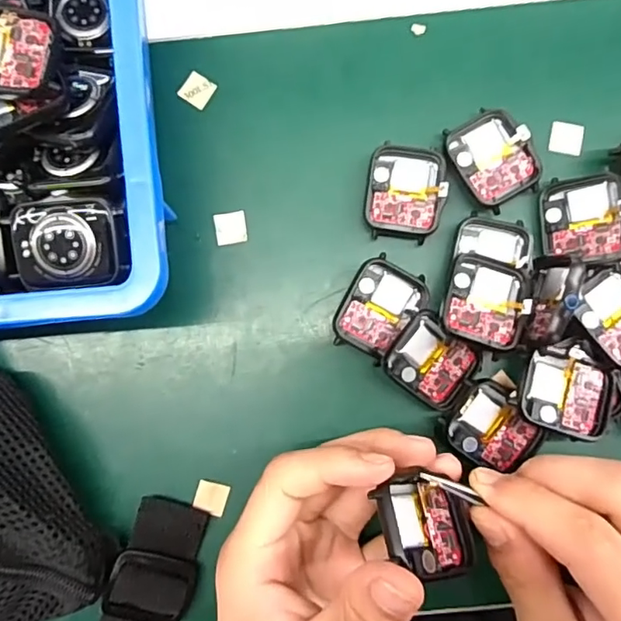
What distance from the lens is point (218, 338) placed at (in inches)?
10.55

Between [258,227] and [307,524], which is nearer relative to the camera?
[307,524]

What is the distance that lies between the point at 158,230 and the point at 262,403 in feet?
0.33

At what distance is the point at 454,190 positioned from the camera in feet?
0.87

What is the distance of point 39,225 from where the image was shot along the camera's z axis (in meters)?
0.21

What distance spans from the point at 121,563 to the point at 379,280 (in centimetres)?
17.8

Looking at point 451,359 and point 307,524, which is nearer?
point 307,524

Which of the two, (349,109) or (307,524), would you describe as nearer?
(307,524)

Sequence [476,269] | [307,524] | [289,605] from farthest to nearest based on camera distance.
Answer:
1. [476,269]
2. [307,524]
3. [289,605]

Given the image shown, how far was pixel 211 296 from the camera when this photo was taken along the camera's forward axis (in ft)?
0.89

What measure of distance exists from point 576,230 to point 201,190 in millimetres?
186

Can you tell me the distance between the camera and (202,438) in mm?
263

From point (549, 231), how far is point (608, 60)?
0.309ft

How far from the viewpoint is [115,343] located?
26.8cm

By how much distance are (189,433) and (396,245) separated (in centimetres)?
13.9

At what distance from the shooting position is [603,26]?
0.27 meters

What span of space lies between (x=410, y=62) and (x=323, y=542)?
0.24 metres

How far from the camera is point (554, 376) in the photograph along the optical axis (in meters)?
0.24

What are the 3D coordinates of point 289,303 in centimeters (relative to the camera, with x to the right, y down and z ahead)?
(-1.1, -0.3, 26.8)

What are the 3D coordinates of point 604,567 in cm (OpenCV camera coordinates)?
(9.7, 8.5, 17.6)

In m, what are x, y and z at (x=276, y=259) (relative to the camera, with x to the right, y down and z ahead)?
(-0.017, -0.026, 0.270)

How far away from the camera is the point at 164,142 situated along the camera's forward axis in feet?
0.90

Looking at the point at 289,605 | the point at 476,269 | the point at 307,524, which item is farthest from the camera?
the point at 476,269
